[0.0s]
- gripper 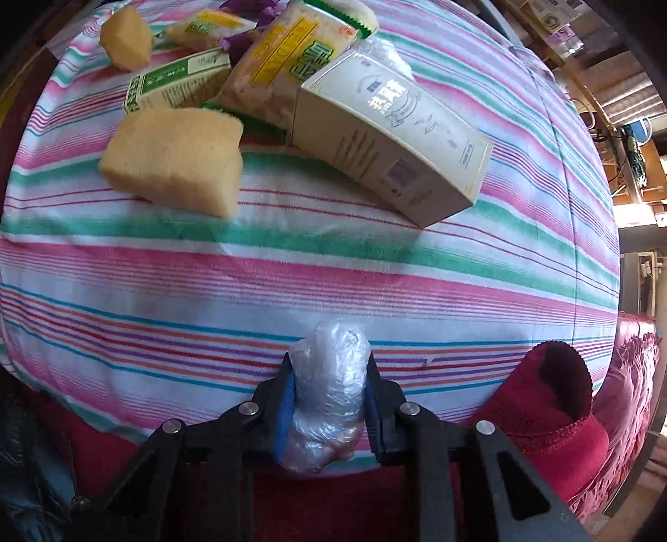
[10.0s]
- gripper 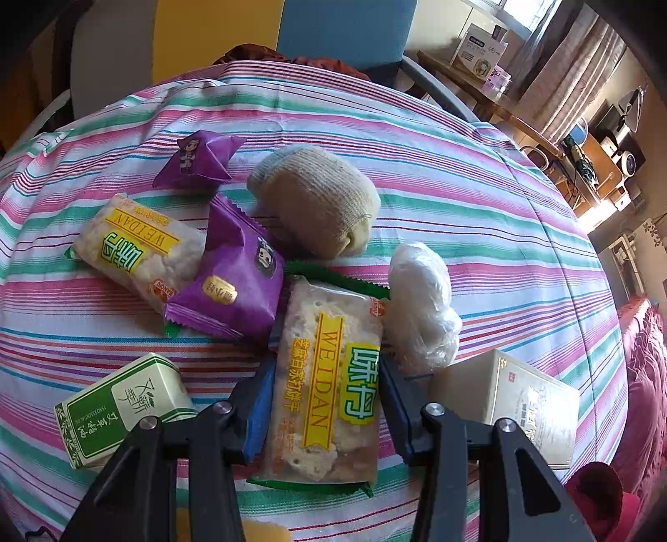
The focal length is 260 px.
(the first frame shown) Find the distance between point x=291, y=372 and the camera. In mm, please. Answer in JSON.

{"value_mm": 97}

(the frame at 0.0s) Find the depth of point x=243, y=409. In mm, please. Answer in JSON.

{"value_mm": 71}

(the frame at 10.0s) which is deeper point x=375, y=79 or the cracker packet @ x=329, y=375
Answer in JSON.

{"value": "point x=375, y=79"}

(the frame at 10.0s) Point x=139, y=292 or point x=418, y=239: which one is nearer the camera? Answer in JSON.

{"value": "point x=139, y=292"}

